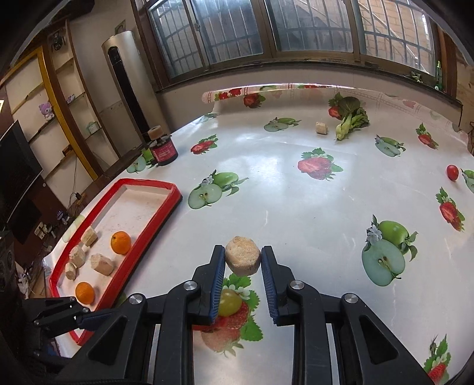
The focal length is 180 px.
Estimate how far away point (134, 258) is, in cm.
20.6
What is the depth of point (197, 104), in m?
1.580
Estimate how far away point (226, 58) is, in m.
1.276
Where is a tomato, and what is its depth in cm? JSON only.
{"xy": [229, 304], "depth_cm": 14.5}
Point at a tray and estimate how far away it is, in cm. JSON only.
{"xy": [137, 207], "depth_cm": 30.3}
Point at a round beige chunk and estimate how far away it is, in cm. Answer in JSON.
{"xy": [242, 253], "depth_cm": 12.0}
